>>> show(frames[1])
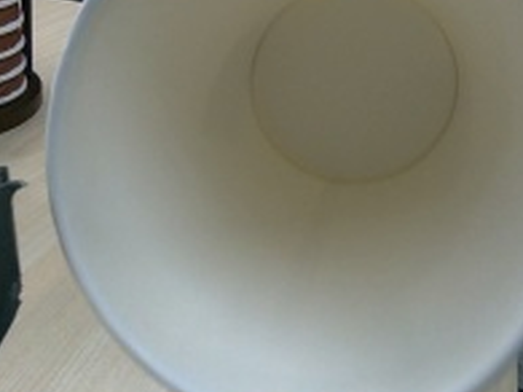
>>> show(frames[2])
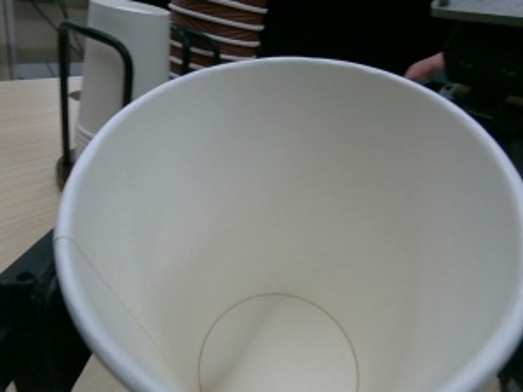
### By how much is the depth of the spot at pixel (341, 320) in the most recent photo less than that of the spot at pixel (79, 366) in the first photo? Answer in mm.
58 mm

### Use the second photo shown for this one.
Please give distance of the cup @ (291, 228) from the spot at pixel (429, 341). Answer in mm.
63 mm

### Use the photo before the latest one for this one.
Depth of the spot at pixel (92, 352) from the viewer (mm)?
209 mm

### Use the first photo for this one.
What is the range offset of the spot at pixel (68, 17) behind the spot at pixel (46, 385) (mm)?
307 mm

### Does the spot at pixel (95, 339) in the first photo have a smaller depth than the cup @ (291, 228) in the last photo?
no

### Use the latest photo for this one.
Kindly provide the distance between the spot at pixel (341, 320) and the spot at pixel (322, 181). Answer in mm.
57 mm

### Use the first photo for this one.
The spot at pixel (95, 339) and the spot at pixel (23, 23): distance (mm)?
211 mm

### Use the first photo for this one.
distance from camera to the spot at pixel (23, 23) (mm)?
330 mm

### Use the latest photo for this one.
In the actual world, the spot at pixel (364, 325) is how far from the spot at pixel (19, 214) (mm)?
250 mm

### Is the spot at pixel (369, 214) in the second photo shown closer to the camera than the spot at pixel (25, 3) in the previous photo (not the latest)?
yes

